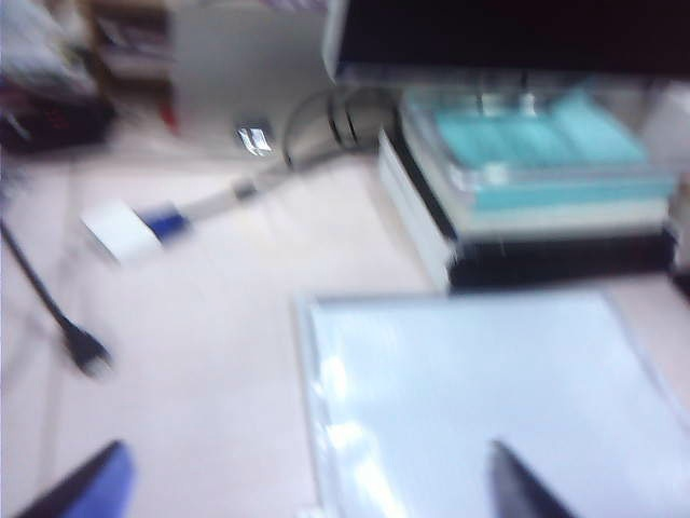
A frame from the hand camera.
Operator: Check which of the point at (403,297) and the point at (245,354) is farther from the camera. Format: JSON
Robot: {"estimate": "point at (403,297)"}
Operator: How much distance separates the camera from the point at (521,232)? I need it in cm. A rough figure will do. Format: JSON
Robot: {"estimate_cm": 49}
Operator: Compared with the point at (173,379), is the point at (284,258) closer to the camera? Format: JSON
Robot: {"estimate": false}
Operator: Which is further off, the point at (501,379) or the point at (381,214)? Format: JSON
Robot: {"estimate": "point at (381,214)"}
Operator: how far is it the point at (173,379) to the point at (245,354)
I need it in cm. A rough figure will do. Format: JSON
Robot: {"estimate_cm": 6}
